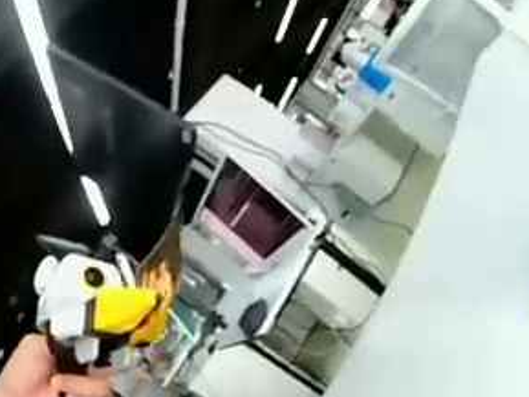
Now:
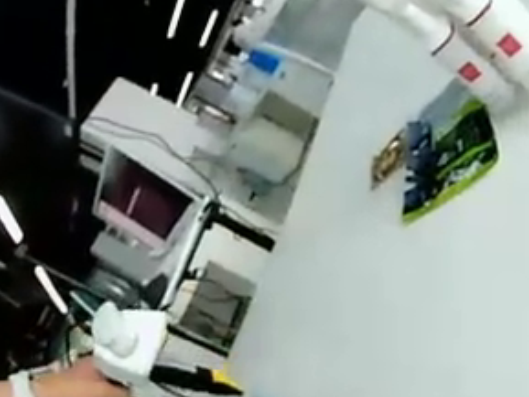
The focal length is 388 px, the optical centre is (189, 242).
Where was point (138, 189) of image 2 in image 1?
[247, 204]
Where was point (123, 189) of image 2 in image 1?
[232, 201]
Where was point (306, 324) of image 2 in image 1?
[417, 396]
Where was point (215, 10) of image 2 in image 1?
[324, 18]
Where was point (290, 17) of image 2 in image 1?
[408, 40]
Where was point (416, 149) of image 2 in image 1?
out of view
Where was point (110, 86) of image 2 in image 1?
[215, 83]
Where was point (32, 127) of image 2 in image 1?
[142, 122]
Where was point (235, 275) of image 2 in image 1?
[324, 300]
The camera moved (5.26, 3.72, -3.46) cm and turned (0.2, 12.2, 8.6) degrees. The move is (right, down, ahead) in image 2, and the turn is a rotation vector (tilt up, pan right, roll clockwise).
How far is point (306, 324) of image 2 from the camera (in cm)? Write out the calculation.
Match in image 1: (417, 396)
Lens distortion: too large to triangulate
Estimated depth ≈ 39.8 cm
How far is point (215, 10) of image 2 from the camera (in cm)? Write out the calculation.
Match in image 1: (324, 18)
Lens distortion: too large to triangulate
Estimated depth ≈ 558.6 cm
